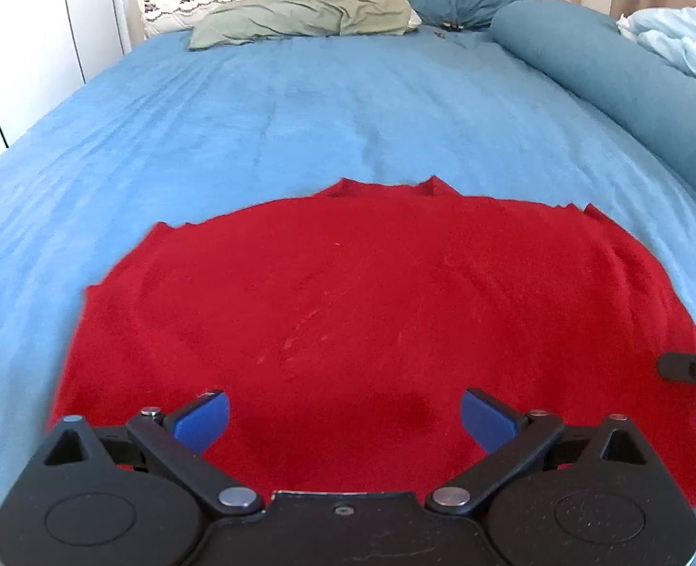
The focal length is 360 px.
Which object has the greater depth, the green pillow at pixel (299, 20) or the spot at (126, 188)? green pillow at pixel (299, 20)
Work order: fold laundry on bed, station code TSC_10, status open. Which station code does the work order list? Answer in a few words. Station code TSC_10
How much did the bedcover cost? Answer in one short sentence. I can't tell the bedcover's price from a photo.
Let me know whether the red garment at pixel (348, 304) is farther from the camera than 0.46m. no
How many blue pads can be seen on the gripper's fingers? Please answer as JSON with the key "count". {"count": 2}
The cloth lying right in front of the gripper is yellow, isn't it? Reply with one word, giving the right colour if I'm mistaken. Red
